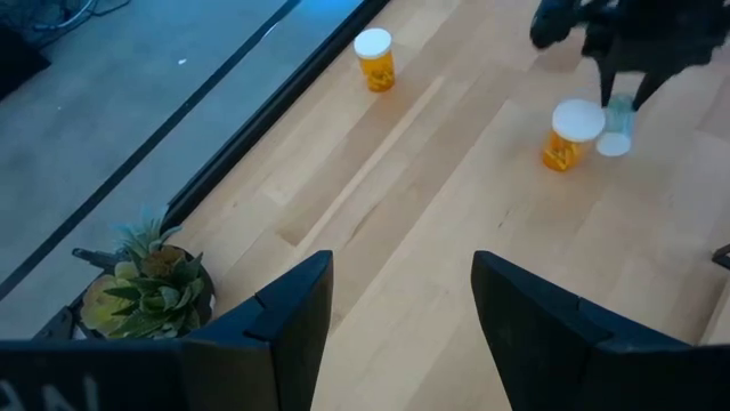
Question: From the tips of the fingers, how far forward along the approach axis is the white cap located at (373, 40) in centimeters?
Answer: 38.7 centimeters

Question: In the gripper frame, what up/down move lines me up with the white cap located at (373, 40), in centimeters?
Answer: 9.4 centimeters up

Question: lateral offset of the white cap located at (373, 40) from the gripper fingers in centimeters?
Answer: 0.5 centimeters left

